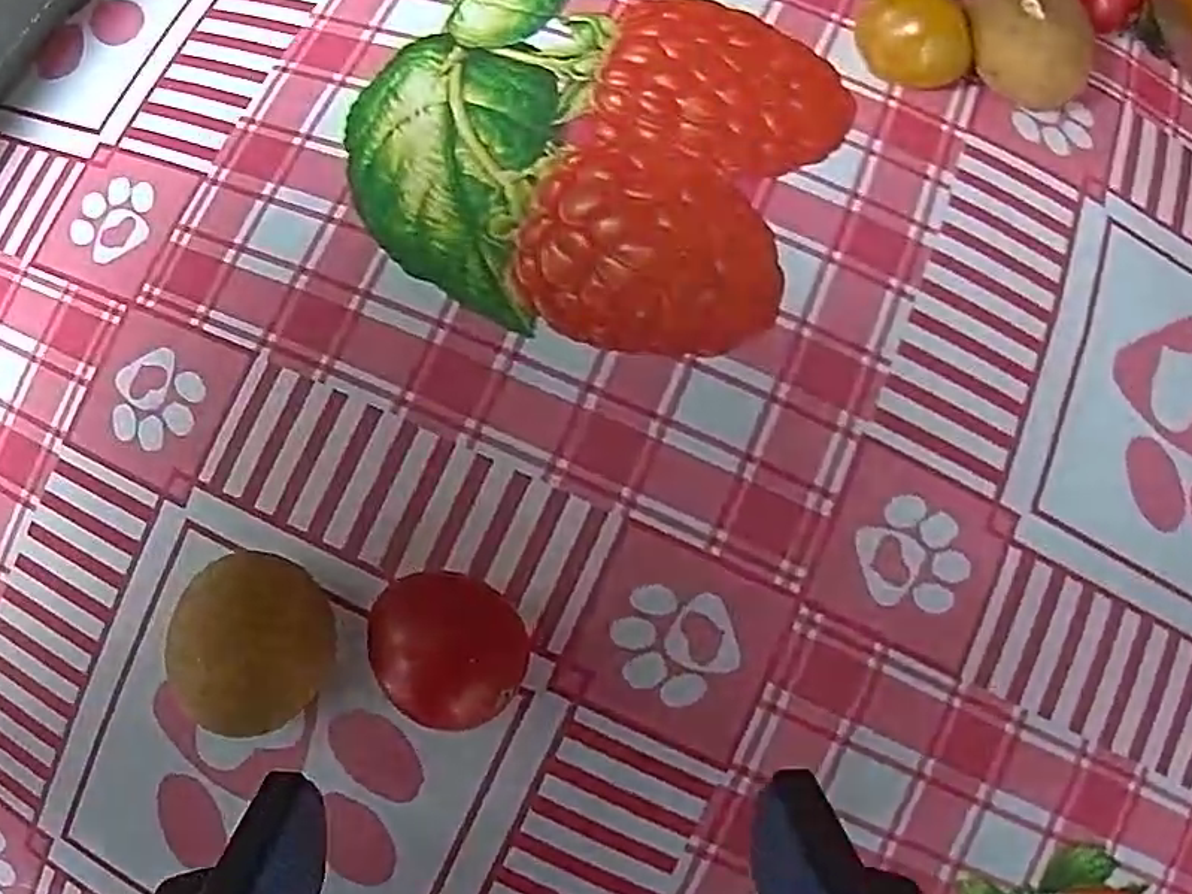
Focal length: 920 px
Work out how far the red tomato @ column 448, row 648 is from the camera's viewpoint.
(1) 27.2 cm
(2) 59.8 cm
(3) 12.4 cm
3
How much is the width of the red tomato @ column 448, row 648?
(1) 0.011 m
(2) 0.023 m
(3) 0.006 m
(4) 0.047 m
2
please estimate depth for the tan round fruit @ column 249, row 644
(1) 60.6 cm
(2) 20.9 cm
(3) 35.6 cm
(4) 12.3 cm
4
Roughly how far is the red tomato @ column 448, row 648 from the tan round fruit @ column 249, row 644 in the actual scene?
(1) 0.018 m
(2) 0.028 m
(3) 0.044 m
2
